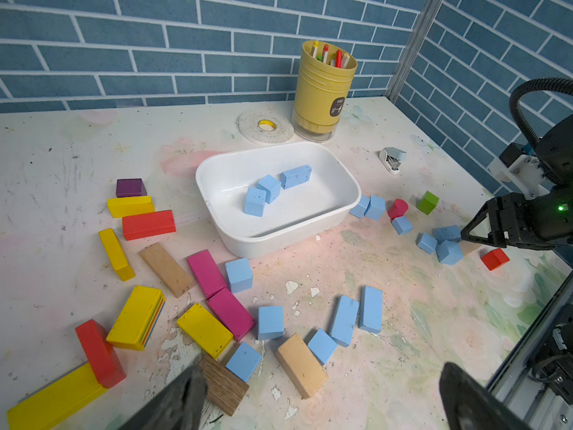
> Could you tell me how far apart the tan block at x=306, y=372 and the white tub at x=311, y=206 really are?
25.6 centimeters.
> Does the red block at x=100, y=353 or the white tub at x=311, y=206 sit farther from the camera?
The white tub.
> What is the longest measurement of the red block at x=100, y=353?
6.5 centimeters.
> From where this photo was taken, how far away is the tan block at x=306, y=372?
26.6 centimeters.
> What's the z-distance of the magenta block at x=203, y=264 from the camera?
31.9 centimeters.
